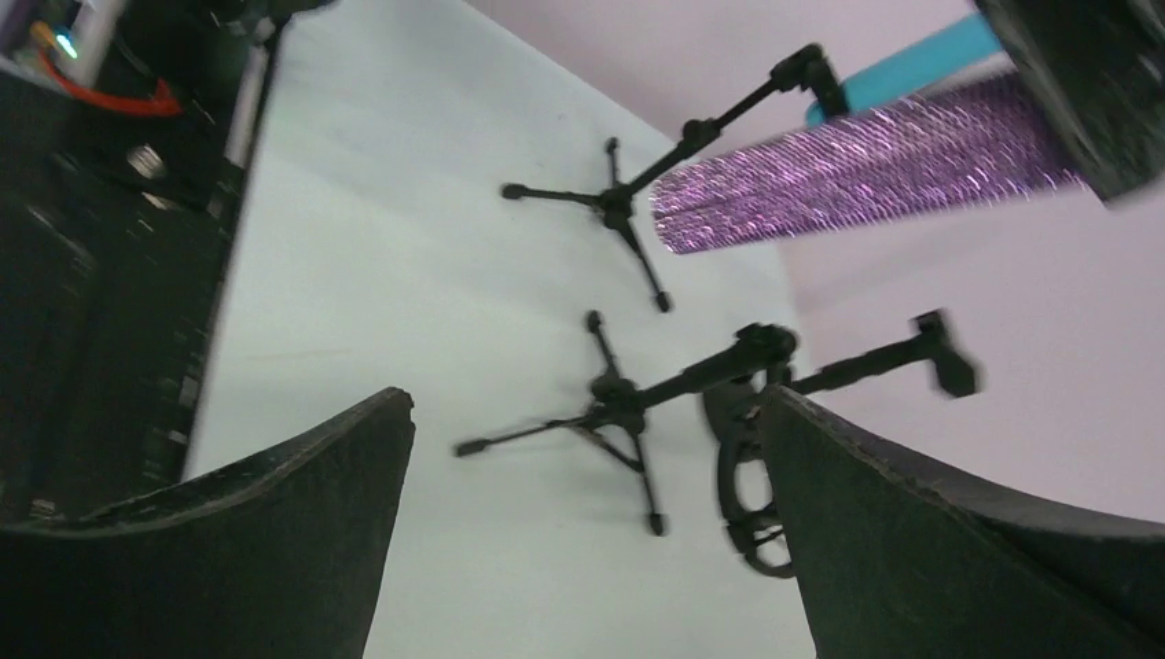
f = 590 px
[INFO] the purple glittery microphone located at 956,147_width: 3.6 centimetres
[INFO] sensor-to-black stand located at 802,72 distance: 45.3 centimetres
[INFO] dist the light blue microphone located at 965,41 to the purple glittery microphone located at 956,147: 33.8 centimetres
